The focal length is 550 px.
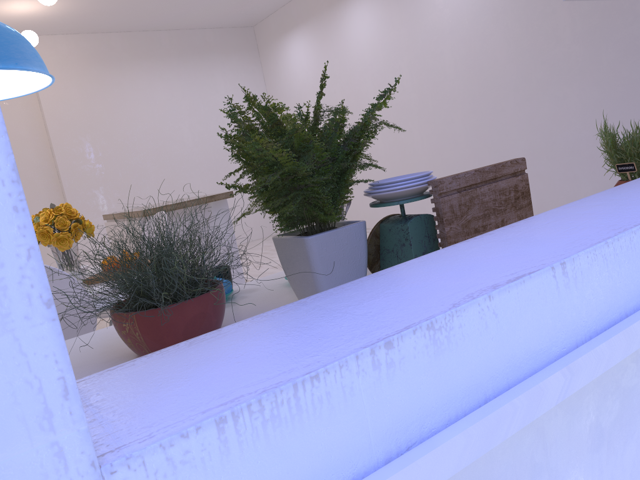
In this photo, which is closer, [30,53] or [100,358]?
[100,358]

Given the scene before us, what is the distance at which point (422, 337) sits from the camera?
0.43m

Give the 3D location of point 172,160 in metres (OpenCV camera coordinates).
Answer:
(-1.92, -1.02, 7.18)

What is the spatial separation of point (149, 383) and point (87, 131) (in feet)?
22.6

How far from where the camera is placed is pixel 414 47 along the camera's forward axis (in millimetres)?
5453

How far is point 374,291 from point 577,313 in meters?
0.20

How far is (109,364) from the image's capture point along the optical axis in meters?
1.14

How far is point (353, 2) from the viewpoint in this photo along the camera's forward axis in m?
6.01

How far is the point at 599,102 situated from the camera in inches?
162

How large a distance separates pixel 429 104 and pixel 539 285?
206 inches

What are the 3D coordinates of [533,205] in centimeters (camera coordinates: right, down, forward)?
(184, -29, 479)

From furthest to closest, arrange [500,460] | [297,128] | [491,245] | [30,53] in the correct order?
1. [30,53]
2. [297,128]
3. [500,460]
4. [491,245]

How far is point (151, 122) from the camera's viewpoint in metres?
7.03

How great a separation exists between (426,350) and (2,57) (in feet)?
6.05

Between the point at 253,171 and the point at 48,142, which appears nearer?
the point at 253,171

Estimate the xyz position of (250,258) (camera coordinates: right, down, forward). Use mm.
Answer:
(-789, 209, 6279)

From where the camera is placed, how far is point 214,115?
7.50m

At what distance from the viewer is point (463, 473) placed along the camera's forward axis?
75cm

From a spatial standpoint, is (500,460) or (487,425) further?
(500,460)

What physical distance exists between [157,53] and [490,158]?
446cm

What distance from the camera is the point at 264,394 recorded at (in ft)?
1.15

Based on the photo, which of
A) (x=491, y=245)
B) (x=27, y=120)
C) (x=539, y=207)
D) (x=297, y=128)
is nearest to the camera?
(x=491, y=245)

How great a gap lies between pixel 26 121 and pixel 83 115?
0.61 metres
